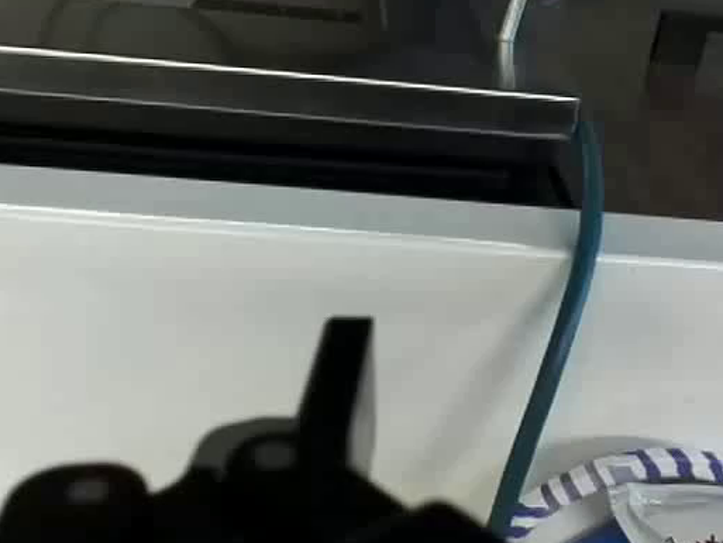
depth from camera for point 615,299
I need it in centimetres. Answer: 39.7 cm.
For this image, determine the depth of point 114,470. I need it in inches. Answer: 4.4 in.
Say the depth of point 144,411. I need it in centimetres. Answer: 41.5 cm.
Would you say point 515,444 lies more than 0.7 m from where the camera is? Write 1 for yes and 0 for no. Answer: 0
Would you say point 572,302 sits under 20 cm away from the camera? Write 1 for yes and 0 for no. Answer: 0
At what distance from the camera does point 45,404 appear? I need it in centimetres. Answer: 41.2 cm.
